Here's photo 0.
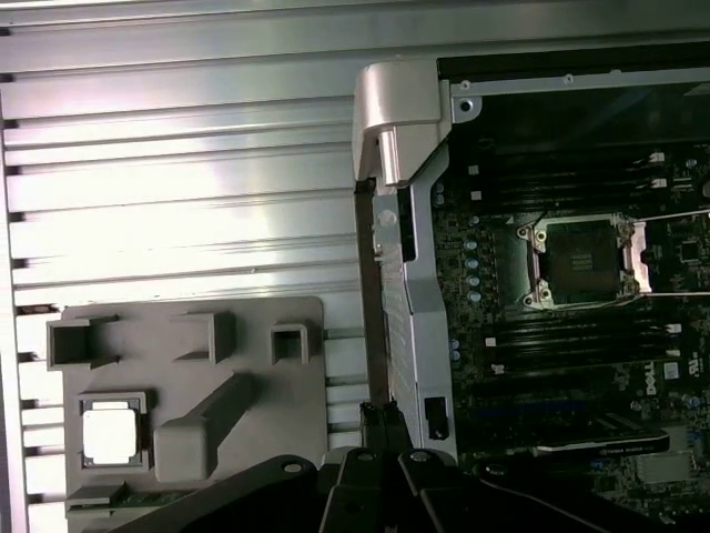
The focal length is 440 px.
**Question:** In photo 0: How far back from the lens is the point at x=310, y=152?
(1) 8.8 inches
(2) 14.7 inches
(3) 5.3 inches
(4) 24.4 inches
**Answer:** (2) 14.7 inches

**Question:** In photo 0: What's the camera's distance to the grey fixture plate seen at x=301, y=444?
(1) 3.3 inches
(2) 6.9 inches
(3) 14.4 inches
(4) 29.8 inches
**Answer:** (3) 14.4 inches

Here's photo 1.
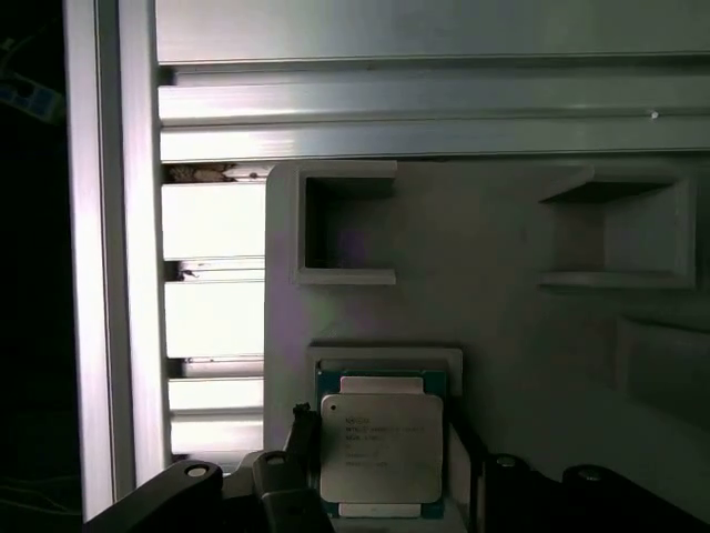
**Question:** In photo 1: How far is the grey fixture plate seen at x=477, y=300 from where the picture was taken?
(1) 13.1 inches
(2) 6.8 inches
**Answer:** (2) 6.8 inches

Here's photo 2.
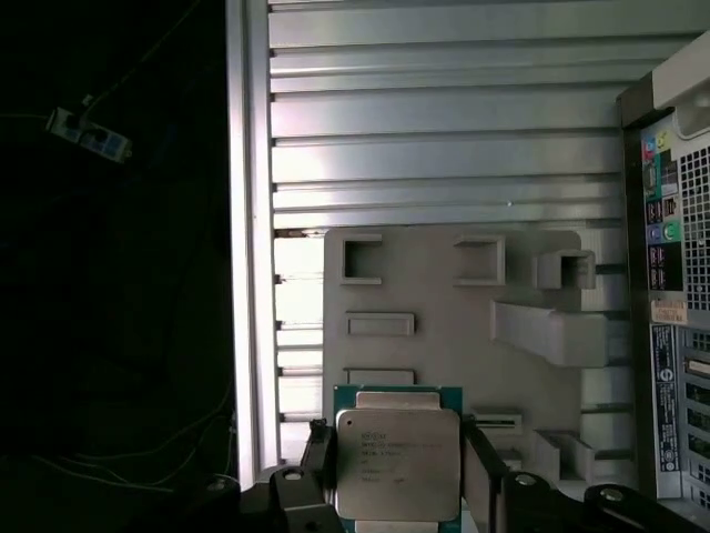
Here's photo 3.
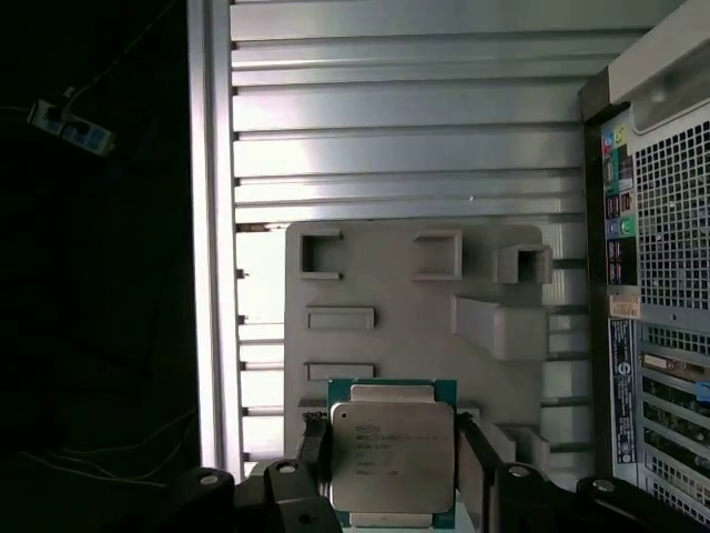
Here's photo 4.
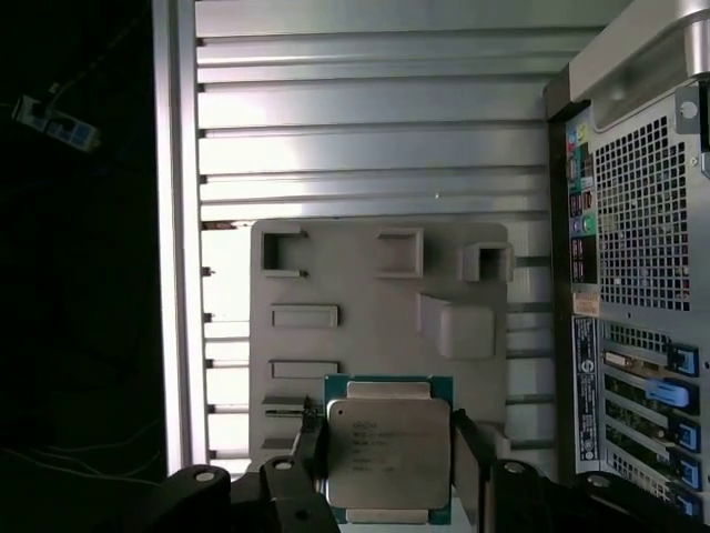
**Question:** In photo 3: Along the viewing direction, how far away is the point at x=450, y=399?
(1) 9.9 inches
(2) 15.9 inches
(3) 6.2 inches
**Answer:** (3) 6.2 inches

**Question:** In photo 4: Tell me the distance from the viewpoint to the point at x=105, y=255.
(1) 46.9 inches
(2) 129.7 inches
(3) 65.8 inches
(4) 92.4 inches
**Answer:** (1) 46.9 inches

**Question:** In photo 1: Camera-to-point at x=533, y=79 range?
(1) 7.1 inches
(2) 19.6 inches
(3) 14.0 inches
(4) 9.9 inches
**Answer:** (1) 7.1 inches

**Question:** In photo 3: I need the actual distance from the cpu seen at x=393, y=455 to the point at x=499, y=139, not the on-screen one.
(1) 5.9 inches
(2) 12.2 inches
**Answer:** (2) 12.2 inches

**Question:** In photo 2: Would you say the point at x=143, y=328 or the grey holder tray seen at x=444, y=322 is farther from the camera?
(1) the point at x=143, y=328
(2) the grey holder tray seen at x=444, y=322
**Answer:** (1) the point at x=143, y=328

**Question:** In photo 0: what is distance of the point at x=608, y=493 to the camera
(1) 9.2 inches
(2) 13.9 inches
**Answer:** (2) 13.9 inches

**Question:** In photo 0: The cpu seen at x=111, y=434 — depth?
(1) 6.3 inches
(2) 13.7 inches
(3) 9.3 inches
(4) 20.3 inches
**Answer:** (2) 13.7 inches

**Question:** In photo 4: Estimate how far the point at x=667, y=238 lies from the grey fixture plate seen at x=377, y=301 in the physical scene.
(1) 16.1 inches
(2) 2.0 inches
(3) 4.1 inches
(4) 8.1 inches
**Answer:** (4) 8.1 inches

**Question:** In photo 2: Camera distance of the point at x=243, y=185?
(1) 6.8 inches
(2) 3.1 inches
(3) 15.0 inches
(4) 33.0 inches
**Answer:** (3) 15.0 inches

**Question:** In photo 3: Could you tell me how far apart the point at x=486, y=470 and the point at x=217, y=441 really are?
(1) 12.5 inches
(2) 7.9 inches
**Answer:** (1) 12.5 inches

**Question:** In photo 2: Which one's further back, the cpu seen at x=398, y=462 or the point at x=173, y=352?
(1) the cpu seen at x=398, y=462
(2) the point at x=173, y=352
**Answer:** (2) the point at x=173, y=352

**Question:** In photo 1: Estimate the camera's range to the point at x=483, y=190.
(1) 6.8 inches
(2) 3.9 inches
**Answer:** (1) 6.8 inches

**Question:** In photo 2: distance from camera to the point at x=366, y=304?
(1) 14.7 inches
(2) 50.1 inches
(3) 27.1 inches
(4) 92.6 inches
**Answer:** (1) 14.7 inches

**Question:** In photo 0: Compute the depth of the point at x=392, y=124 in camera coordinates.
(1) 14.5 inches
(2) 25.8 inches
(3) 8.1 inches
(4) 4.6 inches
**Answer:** (3) 8.1 inches

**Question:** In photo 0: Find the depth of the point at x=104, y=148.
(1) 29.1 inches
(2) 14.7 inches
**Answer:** (2) 14.7 inches

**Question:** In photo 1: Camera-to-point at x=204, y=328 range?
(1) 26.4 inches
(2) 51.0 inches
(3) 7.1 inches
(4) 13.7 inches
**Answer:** (3) 7.1 inches

